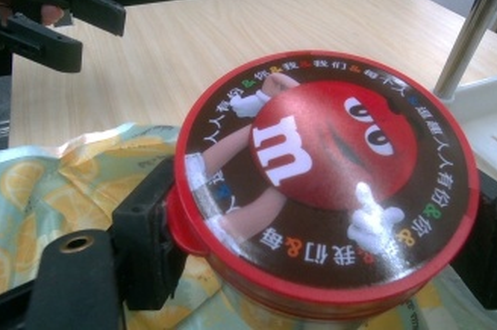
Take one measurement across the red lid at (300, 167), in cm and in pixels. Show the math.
Actual span: about 6.2 cm
Edges: (198, 100), (445, 264)
Span in pixels = sqrt((445 - 198)^2 + (264 - 100)^2) = 296 px
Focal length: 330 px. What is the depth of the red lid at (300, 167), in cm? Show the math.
Depth = focal length * actual span / span in pixels = 330 * 6.2 / 296 = 6.9 cm
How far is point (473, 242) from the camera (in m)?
0.076
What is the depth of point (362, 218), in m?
0.062
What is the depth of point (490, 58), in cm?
41.7
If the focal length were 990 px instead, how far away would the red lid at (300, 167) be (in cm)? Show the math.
Depth = focal length * actual span / span in pixels = 990 * 6.2 / 296 = 20.7 cm
